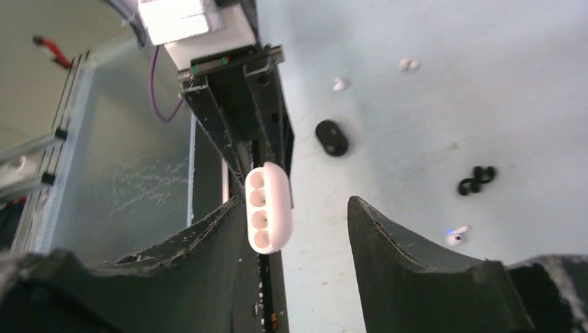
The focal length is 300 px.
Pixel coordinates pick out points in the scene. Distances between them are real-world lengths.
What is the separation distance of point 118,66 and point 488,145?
86.3 cm

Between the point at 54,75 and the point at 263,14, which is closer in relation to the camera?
the point at 263,14

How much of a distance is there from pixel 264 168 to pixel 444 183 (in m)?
0.27

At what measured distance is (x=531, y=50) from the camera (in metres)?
0.42

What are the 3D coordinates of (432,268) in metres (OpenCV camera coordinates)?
(0.029, 0.021, 0.063)

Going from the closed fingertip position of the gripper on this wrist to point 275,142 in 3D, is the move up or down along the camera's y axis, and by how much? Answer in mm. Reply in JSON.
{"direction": "up", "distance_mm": 37}

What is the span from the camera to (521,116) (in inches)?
15.34

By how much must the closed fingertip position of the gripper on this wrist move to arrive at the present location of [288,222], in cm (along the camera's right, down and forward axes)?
(-0.5, 2.2, 6.6)

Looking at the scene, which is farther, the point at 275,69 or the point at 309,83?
the point at 309,83

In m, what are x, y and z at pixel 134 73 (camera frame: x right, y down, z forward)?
(-0.407, -0.234, 0.745)

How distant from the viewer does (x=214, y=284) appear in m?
0.10

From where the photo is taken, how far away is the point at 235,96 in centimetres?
23.4

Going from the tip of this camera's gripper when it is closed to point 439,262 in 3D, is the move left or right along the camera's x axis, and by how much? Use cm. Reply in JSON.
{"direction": "right", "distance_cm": 3.4}

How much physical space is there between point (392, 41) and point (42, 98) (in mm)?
977

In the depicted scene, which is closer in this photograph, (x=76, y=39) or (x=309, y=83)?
(x=309, y=83)

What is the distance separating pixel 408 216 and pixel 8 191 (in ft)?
2.93

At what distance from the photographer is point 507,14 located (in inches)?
17.97

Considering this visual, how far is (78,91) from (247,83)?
83.6cm

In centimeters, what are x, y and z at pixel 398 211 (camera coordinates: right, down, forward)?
(13.5, 5.9, 39.6)

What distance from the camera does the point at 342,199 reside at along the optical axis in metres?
0.43

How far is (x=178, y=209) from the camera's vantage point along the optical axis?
0.52m

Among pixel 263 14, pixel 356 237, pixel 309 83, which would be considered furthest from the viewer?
pixel 263 14

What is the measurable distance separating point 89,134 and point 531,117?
86.5 cm

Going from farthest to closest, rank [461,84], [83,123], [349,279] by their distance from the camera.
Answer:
[83,123] > [461,84] > [349,279]

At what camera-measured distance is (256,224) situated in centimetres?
22.8

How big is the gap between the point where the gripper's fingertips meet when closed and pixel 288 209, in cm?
7.1

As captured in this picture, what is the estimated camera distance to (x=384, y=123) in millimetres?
454
